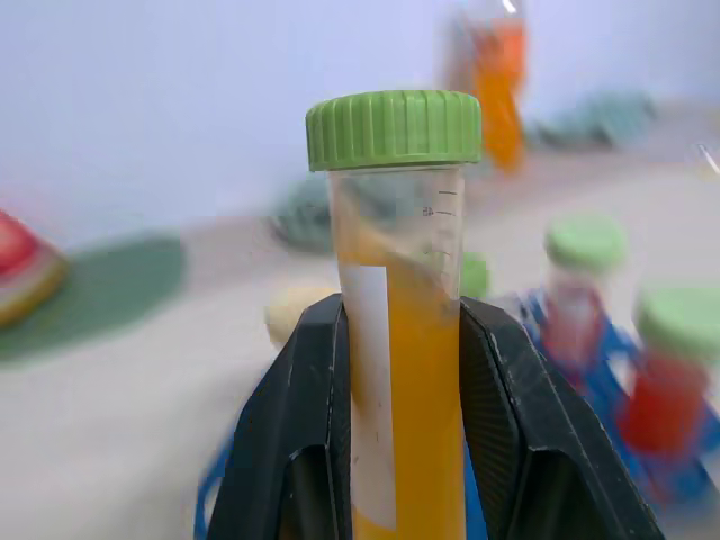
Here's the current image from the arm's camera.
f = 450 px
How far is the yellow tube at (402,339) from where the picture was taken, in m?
0.083 metres
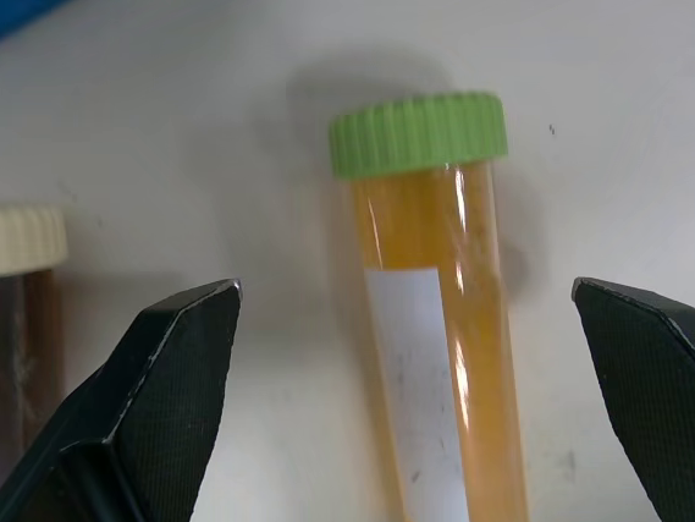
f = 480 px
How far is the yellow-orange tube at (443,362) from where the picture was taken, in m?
0.098 metres
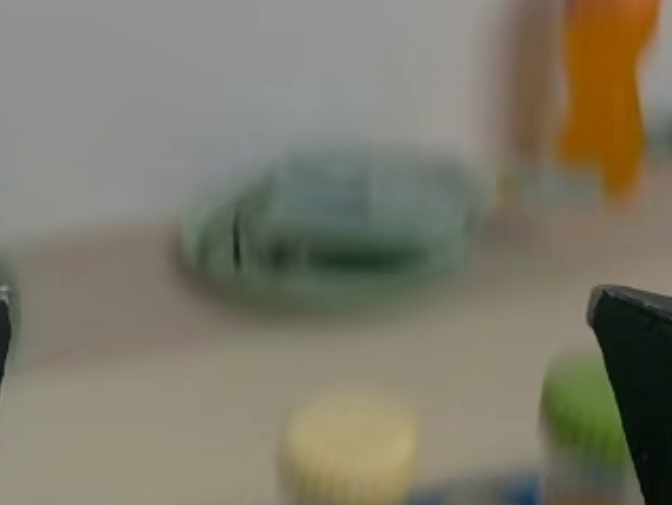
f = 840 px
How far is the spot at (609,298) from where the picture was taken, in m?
0.104 metres
